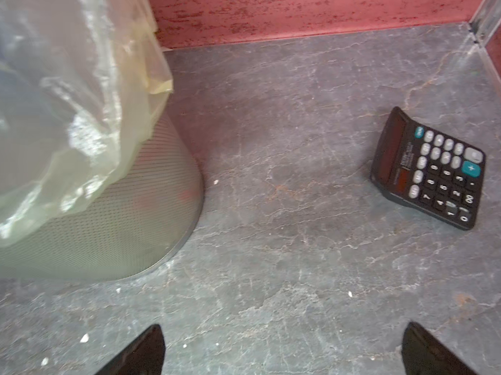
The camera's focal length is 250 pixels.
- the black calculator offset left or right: 19 centimetres to the right
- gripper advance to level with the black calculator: 24 centimetres
